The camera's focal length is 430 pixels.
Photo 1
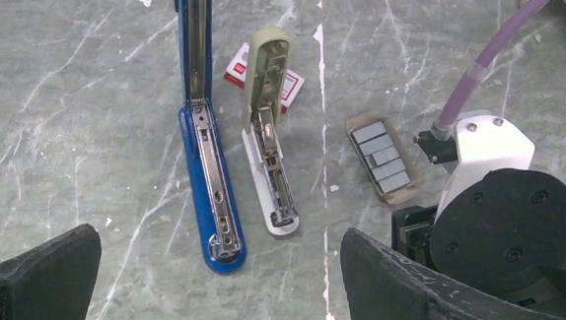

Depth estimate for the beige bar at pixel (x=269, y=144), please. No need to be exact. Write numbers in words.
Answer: Thirty-six centimetres
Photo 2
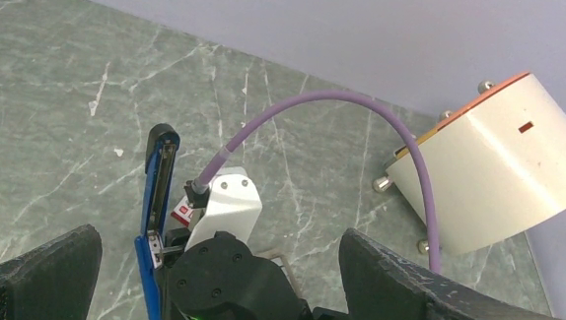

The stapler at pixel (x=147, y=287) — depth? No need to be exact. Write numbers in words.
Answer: Forty-six centimetres
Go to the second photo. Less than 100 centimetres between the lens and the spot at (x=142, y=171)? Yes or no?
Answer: Yes
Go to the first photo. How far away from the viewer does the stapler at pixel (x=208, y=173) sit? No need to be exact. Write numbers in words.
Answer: Thirty-five centimetres
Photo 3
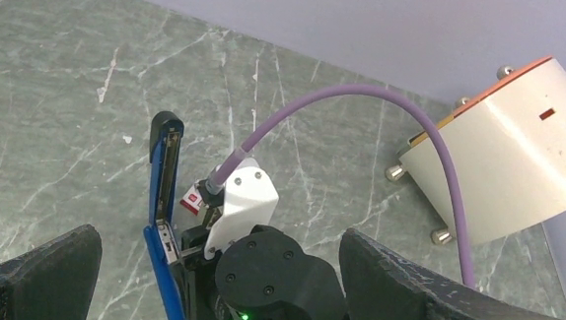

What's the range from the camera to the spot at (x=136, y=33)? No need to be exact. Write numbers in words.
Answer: Sixty-four centimetres
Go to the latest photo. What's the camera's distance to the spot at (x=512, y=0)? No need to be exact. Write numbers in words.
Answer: Seventy-two centimetres
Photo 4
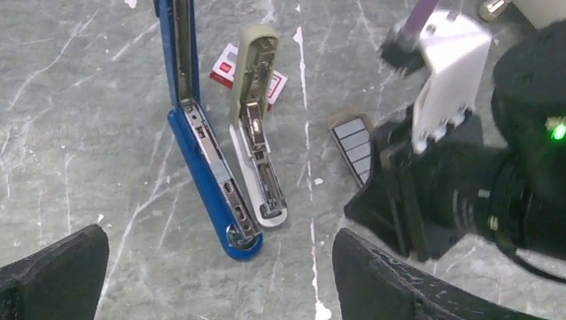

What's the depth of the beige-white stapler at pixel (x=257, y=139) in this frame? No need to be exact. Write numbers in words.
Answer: Thirty-eight centimetres
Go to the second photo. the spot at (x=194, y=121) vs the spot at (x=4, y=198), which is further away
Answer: The spot at (x=194, y=121)
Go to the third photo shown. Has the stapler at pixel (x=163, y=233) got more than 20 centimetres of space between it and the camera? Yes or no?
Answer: Yes
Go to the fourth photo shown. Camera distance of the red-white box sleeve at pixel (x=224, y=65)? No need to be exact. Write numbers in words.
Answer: Forty-two centimetres
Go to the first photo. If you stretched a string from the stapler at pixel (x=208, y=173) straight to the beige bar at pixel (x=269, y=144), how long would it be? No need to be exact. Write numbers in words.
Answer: Six centimetres
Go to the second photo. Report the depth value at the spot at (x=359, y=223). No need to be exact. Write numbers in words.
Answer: Sixty-nine centimetres
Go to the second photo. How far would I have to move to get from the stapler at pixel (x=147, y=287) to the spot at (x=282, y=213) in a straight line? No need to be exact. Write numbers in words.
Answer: Twenty-three centimetres
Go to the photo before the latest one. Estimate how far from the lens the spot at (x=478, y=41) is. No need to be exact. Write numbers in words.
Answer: Seventy-nine centimetres
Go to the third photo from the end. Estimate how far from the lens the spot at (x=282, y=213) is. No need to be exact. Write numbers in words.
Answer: Sixty-three centimetres
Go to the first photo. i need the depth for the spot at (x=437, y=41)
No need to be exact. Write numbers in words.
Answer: Forty-nine centimetres
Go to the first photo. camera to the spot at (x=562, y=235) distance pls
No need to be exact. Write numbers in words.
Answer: Sixteen centimetres
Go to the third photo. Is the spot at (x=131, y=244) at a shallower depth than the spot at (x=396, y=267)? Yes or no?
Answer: No
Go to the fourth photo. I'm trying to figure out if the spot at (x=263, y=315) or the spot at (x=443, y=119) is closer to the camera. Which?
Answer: The spot at (x=443, y=119)
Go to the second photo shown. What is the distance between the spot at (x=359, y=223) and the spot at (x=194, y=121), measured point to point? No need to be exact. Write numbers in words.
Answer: Thirty centimetres
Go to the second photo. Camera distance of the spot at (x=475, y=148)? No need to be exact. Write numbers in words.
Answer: Fifty-nine centimetres
